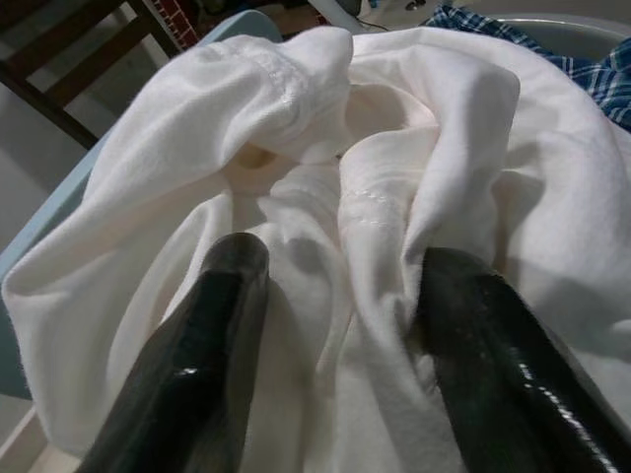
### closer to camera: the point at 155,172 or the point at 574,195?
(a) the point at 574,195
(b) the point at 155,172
a

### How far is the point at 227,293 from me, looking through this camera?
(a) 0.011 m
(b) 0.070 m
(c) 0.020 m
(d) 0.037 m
b

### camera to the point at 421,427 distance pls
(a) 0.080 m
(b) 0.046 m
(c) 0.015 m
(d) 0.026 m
a

